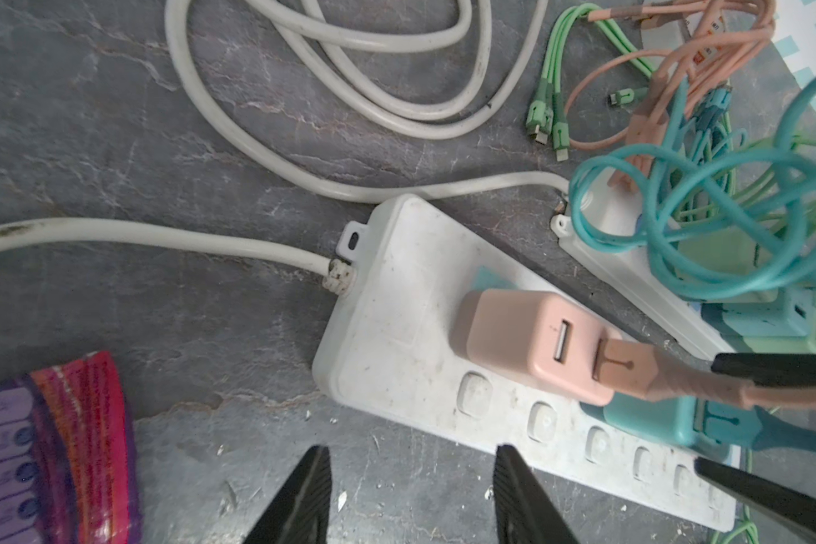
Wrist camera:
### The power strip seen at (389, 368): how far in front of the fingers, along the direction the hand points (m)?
0.041 metres.

